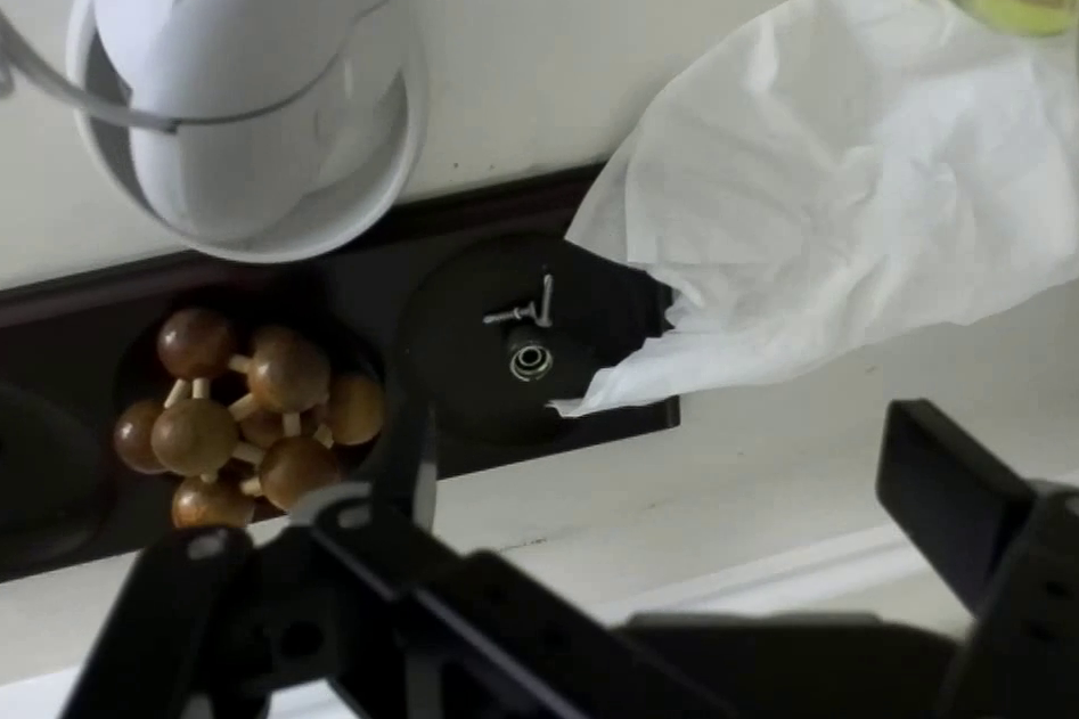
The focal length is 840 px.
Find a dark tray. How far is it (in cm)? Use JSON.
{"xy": [1, 367], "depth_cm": 26.5}
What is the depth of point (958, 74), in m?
0.258
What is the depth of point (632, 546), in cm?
37.2
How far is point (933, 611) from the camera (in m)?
0.290
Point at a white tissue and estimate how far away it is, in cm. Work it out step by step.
Pixel: (861, 182)
Opposite edges: (588, 249), (1078, 98)
Span in pixels = √((1078 − 588)² + (249 − 98)²) = 513 px
Real span ≈ 15.1 cm
Depth = focal length × real span ÷ span in pixels = 840 × 15.1 ÷ 513 = 24.7 cm
